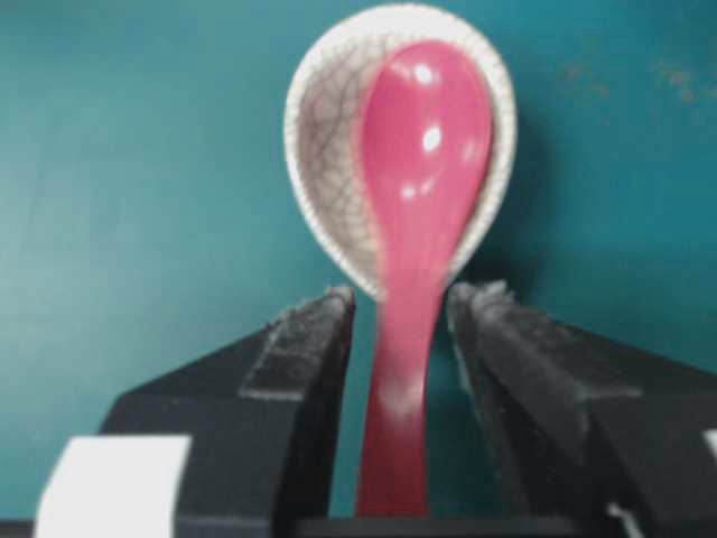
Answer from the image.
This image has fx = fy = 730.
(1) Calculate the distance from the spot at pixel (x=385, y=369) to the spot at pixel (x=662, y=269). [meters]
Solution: 0.086 meters
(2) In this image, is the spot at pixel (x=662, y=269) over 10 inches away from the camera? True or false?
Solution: false
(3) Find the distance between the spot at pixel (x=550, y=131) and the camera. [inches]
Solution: 8.7 inches
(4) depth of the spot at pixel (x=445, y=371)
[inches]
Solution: 7.8 inches
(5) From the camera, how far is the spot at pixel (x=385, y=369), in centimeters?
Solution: 17.8 centimeters
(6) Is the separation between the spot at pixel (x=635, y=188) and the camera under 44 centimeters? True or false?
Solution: true
